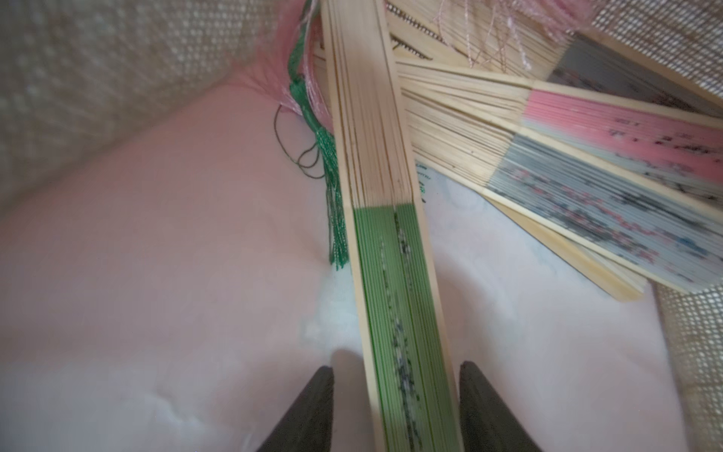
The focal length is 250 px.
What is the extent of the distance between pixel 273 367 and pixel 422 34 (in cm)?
17.0

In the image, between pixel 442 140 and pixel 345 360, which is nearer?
pixel 345 360

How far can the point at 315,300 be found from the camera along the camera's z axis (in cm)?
11.4

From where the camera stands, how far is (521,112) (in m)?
0.127

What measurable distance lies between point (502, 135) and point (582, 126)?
0.033 m

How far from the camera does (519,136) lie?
130 millimetres

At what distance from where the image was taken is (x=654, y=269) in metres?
0.130

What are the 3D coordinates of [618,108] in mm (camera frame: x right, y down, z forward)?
(114, -52, 114)

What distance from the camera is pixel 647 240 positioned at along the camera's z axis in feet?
0.410

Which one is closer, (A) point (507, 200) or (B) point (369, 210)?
(B) point (369, 210)

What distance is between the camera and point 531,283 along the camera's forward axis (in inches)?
5.68

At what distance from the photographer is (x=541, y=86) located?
12.2 cm

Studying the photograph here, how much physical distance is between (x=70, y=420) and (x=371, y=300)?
0.102 metres

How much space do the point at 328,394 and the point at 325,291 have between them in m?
0.041

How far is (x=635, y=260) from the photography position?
0.132 m

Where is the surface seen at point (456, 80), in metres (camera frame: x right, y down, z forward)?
(0.048, -0.073, 0.133)
